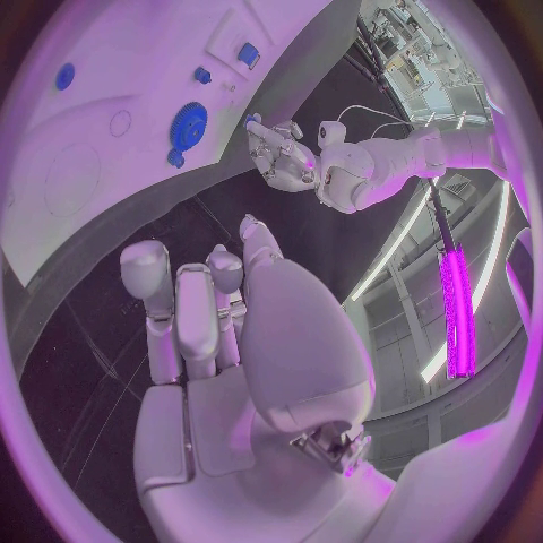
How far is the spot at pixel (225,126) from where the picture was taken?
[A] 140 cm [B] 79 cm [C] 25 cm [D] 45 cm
C
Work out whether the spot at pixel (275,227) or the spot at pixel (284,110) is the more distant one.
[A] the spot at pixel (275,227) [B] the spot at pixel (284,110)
A
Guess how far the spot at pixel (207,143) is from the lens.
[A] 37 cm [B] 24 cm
B
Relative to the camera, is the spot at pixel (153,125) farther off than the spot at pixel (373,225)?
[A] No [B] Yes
A
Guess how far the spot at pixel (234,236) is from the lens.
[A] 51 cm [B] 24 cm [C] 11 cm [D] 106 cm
D
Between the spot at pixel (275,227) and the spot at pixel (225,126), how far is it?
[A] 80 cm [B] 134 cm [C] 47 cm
A
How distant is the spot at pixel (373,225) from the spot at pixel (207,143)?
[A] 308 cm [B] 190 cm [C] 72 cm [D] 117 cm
D
